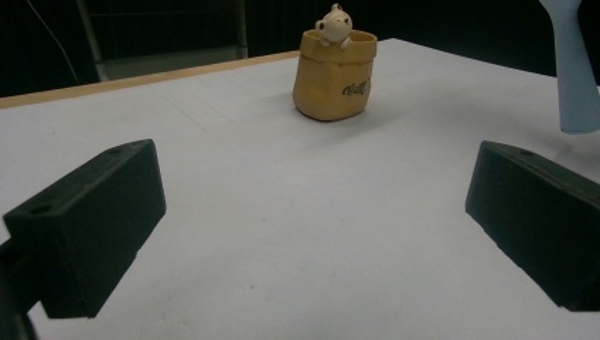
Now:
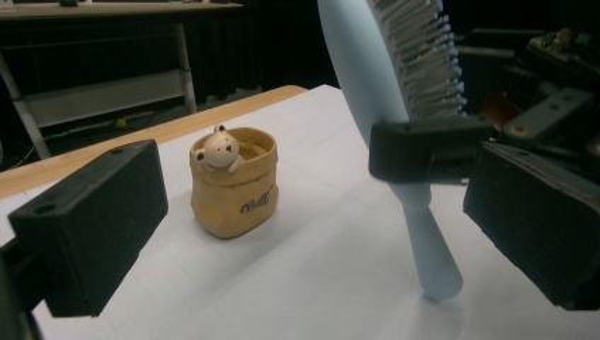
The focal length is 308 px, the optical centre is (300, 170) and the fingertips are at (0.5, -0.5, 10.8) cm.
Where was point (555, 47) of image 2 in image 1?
out of view
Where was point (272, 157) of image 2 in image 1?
[373, 48]
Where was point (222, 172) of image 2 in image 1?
[335, 47]
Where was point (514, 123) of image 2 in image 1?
out of view
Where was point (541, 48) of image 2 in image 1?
out of view
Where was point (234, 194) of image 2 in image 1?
[340, 73]
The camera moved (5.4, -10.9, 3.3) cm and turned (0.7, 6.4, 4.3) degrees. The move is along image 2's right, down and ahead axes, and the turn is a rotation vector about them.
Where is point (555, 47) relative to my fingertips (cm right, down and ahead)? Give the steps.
Match in image 1: out of view, so can't triangulate
Depth by eye ≈ 14.1 cm
Right of the camera = (x − centre x) × depth / focal length = (555 − 300) × 14.1 / 308 = 11.7 cm
Down from the camera = (y − centre y) × depth / focal length = (47 − 170) × 14.1 / 308 = -5.6 cm
Offset = (right, down, depth) − fingertips = (11.7, -5.6, 14.1) − (0.5, -0.5, 10.8) = (11.2, -5.1, 3.3) cm
Is that point where the fingertips would close? no
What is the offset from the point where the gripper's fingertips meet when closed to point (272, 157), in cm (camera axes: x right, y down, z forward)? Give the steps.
Match in image 1: (373, 48)
Lens distortion: small
Without the rotation = (373, 48) rotated by (-0.7, -6.4, -4.3) degrees = (328, 51)
Shift in y = 51 − 157 = -106 px
Pixels from centre = 51 − 170 = -119 px
Depth = (focal length × move down − pixels from centre × move ahead) / shift = (308 × (-10.9) − (-119) × 3.3) / (-106) = (-3357.2 − (-392.7)) / (-106) = -2964.5 / (-106) = 28.0 cm
Right of the camera = (x − centre x) × depth / focal length = (272 − 300) × 28.0 / 308 = -2.5 cm
Down from the camera = (y − centre y) × depth / focal length = (157 − 170) × 28.0 / 308 = -1.2 cm
Offset = (right, down, depth) − fingertips = (-2.5, -1.2, 28.0) − (0.5, -0.5, 10.8) = (-3.0, -0.7, 17.2) cm
Is that point where the fingertips would close? no
